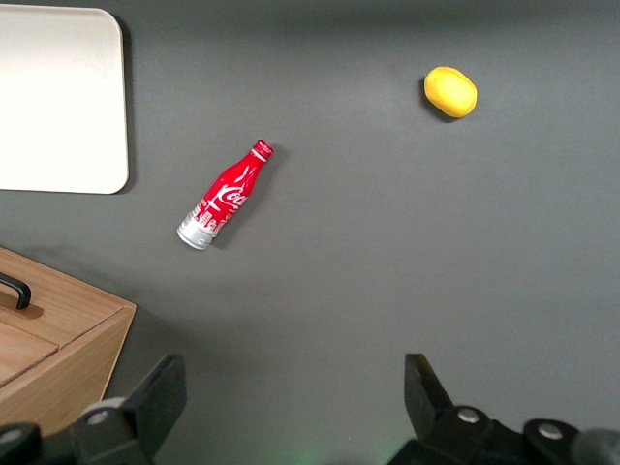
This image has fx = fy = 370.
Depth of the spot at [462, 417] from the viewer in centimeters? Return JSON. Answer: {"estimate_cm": 9.3}
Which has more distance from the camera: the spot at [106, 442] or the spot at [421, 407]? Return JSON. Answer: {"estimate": "spot at [421, 407]"}
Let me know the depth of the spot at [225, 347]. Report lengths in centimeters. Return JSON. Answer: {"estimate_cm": 62.6}
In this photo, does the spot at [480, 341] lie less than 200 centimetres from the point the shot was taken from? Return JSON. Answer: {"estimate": true}
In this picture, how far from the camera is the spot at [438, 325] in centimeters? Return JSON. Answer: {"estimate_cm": 61.6}
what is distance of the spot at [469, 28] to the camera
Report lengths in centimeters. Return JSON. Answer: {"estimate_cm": 54.2}
